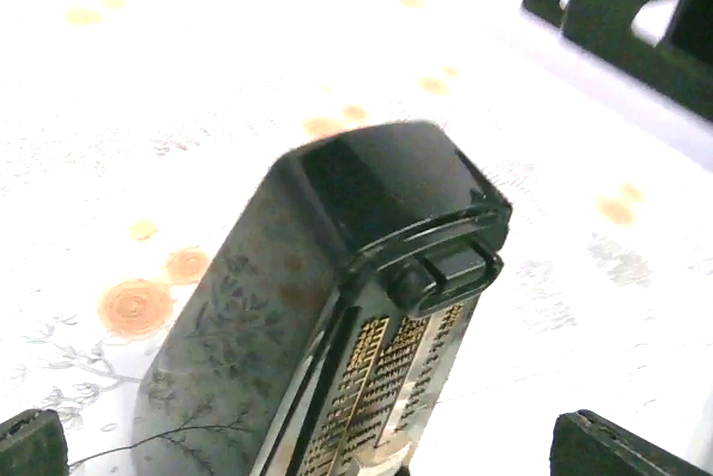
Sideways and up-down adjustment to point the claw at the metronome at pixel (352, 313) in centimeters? 0.7 cm to the right, 2.6 cm up
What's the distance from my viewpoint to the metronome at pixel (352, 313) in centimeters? 8.6 cm
